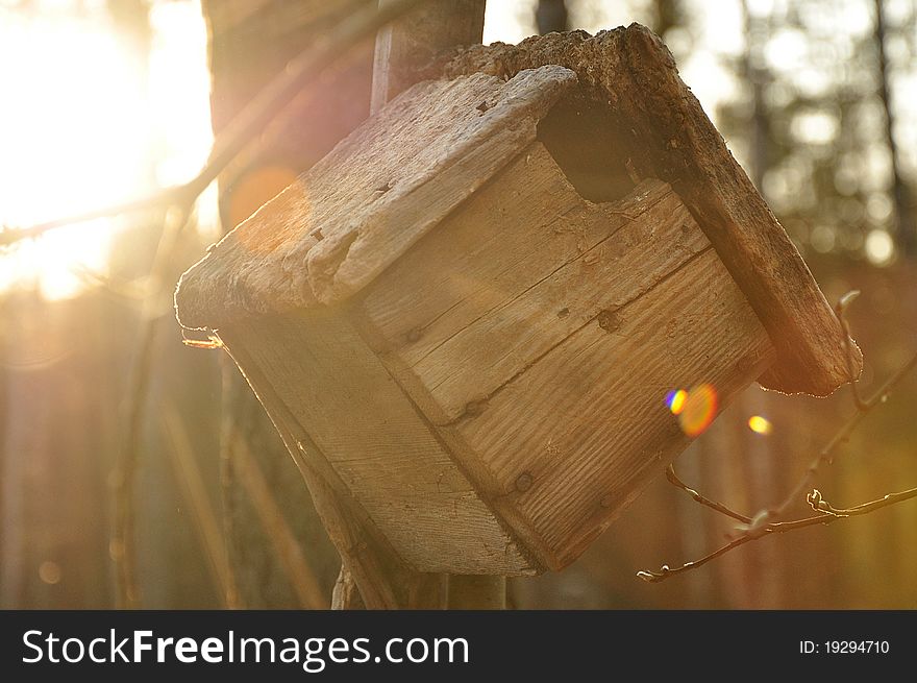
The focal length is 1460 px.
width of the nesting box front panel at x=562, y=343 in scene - 17.1 cm.
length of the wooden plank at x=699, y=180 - 21.6 cm.
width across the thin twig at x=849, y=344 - 0.4 cm.
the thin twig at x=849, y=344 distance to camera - 72.4 cm.
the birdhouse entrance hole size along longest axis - 5.7 cm.
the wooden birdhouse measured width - 23.5 cm.
